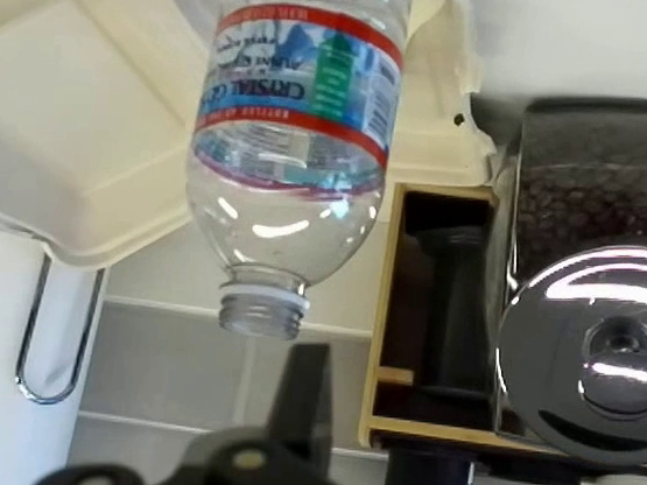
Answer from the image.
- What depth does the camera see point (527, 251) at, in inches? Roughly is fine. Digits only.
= 17
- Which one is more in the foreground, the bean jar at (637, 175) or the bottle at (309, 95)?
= bottle
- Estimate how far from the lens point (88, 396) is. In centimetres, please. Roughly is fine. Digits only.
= 74
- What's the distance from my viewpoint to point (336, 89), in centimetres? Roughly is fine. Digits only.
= 26
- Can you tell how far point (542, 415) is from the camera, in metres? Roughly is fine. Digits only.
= 0.44
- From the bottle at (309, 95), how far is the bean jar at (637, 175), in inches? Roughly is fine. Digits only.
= 9
